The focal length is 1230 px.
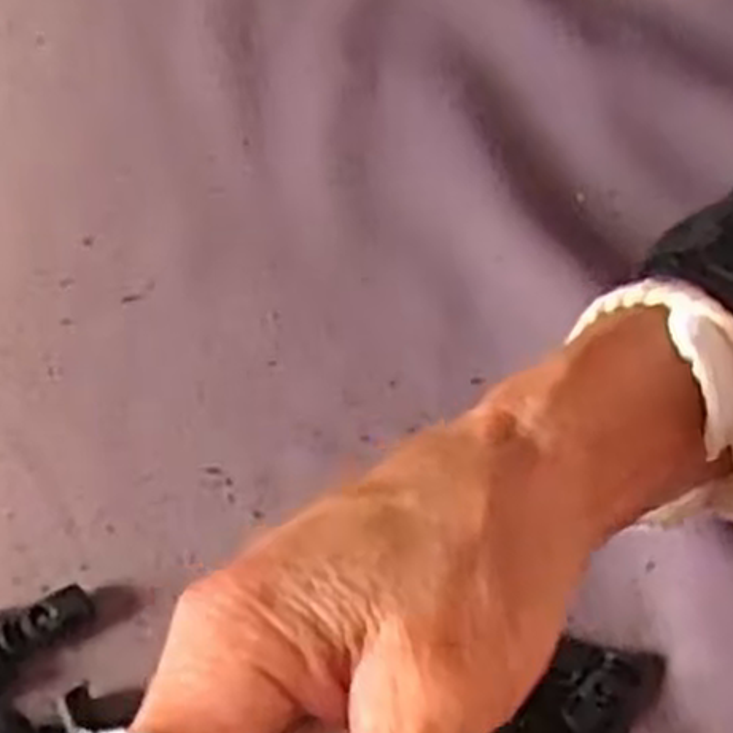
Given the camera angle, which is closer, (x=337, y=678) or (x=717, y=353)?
(x=337, y=678)

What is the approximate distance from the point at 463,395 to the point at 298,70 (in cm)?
16.0

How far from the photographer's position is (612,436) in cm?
26.3

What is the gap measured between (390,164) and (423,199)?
0.066 ft

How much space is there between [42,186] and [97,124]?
0.036m

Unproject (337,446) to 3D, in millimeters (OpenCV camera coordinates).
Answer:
(-9, 26, 412)

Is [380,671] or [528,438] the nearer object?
[380,671]

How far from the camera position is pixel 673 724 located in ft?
1.188

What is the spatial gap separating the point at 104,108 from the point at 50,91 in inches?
0.94

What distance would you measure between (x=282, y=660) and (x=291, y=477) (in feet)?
0.625

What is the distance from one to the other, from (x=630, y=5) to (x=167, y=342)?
0.776ft

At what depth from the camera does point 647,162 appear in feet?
1.514

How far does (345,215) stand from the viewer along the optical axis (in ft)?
1.475

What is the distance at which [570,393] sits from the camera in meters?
0.257

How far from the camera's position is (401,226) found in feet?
1.467

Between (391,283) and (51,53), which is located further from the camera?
(51,53)

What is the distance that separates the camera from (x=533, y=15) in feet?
1.609

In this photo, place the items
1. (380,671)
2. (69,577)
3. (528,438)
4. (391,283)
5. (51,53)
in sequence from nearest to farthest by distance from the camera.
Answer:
(380,671), (528,438), (69,577), (391,283), (51,53)

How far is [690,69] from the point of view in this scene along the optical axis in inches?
19.07

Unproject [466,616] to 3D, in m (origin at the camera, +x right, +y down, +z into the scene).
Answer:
(0.018, 0.043, 0.217)

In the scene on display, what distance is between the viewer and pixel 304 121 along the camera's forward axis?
47.2cm

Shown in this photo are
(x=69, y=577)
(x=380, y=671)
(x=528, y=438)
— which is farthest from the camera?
(x=69, y=577)

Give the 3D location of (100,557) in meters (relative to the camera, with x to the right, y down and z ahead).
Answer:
(-0.084, 0.060, 0.398)
